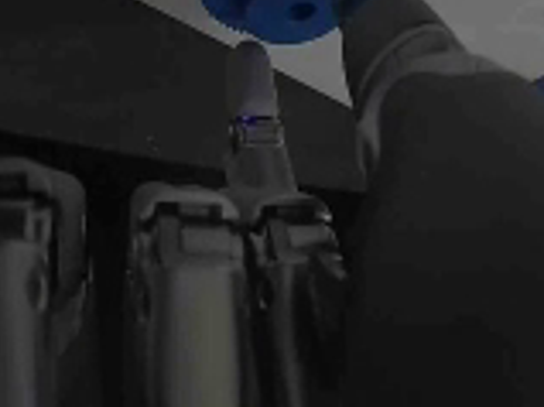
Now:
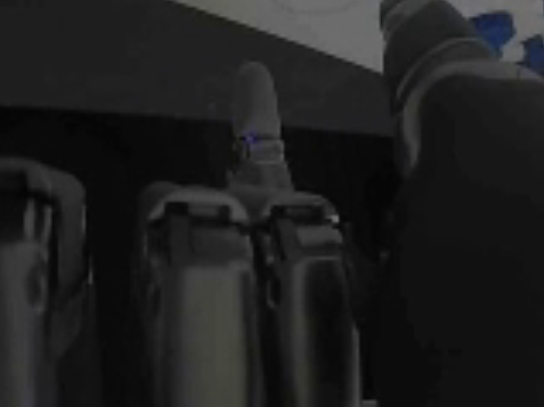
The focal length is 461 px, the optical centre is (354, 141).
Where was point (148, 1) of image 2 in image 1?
out of view
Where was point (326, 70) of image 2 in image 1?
[289, 99]
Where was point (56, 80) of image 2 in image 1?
out of view
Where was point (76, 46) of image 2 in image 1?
out of view
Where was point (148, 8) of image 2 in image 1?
out of view
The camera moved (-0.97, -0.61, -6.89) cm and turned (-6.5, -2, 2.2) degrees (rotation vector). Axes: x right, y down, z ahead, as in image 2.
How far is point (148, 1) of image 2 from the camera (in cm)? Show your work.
Same point in image 1: out of view, so can't triangulate
Estimated depth ≈ 19.1 cm
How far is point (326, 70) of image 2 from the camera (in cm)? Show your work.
Same point in image 1: (289, 99)
Lens distortion: too large to triangulate
Estimated depth ≈ 32.4 cm
